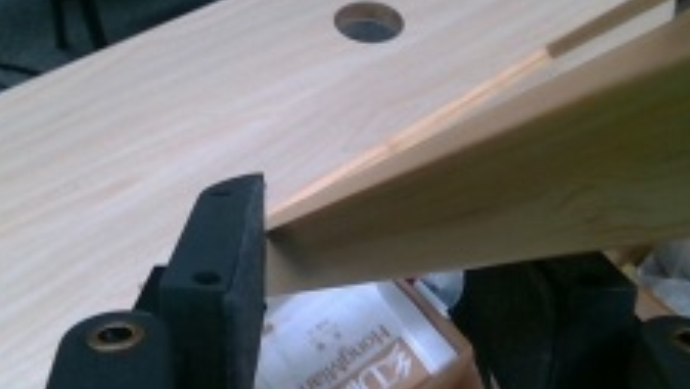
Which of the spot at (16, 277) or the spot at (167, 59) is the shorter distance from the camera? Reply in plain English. Looks like the spot at (16, 277).
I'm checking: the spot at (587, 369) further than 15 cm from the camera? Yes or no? No.
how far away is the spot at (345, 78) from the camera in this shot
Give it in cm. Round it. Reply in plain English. About 44 cm from the camera.
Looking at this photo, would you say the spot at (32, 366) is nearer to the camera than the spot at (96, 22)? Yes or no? Yes.
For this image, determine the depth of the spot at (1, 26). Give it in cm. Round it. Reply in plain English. Close to 144 cm.
